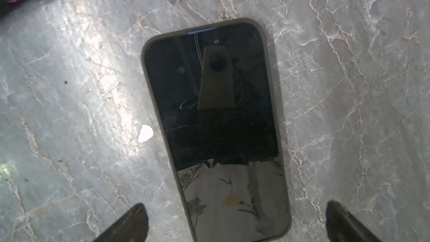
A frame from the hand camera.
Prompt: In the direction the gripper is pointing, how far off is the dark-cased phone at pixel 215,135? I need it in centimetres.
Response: 4.6

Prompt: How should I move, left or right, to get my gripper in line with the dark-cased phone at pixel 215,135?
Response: left

